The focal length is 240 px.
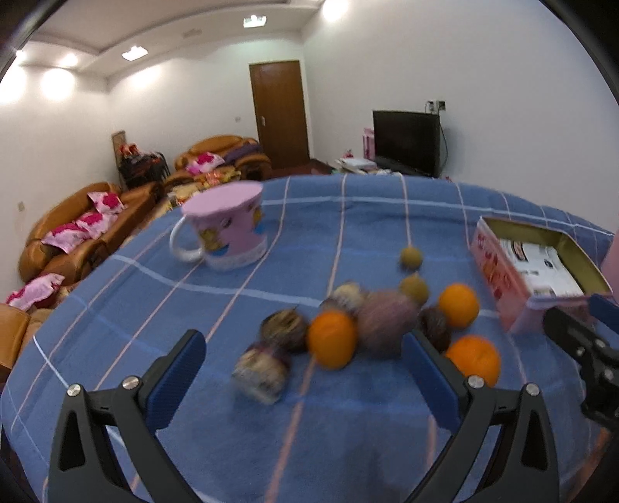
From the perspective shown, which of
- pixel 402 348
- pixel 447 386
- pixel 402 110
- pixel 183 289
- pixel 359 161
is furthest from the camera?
pixel 359 161

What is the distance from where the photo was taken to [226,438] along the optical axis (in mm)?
117

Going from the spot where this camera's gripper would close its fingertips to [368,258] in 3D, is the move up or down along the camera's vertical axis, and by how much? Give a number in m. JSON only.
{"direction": "up", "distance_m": 0.041}

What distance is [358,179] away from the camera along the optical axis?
1.095 ft

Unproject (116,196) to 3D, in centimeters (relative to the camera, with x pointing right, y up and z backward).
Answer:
(-229.2, 83.2, -215.8)

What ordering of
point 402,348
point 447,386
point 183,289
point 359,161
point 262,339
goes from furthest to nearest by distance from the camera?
point 359,161 → point 183,289 → point 262,339 → point 402,348 → point 447,386

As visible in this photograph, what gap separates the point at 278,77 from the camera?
10.310 feet

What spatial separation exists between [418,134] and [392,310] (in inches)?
65.83

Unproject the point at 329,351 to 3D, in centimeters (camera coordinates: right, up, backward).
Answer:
(1.8, -5.9, -15.1)

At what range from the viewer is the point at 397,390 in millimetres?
137

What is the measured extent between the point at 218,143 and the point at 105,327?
12.309ft

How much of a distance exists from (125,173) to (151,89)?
1579 millimetres

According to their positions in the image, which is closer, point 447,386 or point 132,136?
point 447,386

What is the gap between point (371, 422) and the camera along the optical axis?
0.121 m

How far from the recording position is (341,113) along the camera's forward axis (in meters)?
2.605

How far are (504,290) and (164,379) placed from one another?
266mm

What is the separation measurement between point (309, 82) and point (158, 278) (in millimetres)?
4311

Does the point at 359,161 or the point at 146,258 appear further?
the point at 359,161

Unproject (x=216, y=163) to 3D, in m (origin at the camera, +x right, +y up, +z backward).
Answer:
(-1.193, 1.408, -2.930)

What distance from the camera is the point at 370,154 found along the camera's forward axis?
205.6 centimetres

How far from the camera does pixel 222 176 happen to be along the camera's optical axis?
1873mm

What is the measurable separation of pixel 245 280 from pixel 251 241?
0.157ft

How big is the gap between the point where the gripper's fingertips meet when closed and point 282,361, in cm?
3.4

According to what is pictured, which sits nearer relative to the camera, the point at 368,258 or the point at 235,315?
the point at 235,315

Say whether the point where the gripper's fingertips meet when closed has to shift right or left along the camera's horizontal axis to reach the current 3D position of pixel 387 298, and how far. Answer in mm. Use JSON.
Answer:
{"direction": "right", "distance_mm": 56}

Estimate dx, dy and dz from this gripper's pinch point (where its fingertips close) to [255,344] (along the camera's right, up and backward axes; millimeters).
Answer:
(-31, -19, -21)

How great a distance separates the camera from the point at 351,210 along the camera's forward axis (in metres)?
0.320
